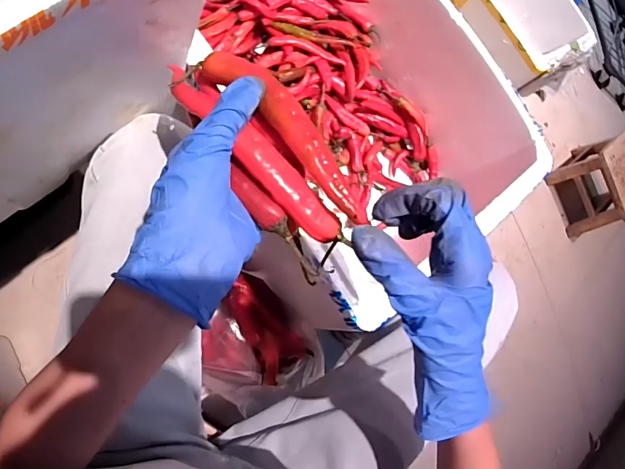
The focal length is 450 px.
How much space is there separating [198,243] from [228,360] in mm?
483

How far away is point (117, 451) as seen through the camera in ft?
1.166

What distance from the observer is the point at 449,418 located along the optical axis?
0.262 m

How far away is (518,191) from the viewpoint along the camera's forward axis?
0.569 meters

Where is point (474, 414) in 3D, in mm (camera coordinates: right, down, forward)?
(113, 117, 268)

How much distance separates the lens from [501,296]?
0.446 metres

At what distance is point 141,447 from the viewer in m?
0.373

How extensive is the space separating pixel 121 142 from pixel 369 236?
0.841 feet

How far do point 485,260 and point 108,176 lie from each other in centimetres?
31.1

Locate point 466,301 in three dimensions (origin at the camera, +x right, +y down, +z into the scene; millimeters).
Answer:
(87, 36, 237)

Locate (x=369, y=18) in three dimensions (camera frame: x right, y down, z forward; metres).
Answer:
(0.115, -0.384, 0.734)

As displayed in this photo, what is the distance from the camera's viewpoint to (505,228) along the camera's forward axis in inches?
41.68

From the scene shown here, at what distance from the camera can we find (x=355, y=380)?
0.454 meters

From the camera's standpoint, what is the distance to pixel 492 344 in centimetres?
43.7

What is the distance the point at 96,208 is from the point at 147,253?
195 millimetres

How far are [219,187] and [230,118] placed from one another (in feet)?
0.143

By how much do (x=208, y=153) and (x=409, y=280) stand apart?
0.416 ft

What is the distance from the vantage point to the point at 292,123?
10.14 inches
